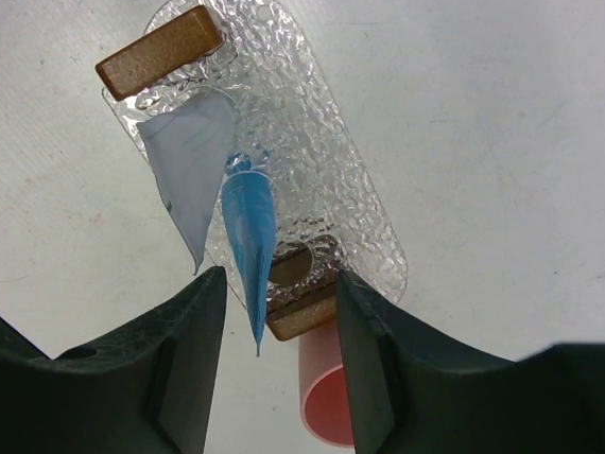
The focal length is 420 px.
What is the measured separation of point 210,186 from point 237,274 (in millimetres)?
190

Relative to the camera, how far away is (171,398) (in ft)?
0.26

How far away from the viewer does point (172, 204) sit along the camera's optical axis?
4.82 inches

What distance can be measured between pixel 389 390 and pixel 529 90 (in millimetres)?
295

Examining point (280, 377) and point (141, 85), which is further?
point (280, 377)

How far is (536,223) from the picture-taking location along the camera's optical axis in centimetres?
34.9

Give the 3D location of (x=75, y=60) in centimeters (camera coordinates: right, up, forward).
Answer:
(-14.5, 10.6, 25.9)

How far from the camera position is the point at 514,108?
0.997 ft

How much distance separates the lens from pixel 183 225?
0.417 feet

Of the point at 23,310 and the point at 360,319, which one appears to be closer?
the point at 360,319

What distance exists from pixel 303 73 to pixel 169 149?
0.572 ft

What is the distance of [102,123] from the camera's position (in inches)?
10.91

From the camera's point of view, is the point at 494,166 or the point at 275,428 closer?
the point at 494,166

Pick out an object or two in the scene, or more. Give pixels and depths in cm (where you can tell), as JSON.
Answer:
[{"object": "clear glittery tray", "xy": [353, 182]}, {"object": "round pink cup", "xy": [324, 396], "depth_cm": 29.9}]

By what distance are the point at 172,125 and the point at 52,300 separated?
0.28 meters

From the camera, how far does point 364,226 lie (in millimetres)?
332

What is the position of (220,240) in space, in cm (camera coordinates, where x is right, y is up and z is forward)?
(-6.4, -1.0, 32.4)

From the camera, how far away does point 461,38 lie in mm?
278
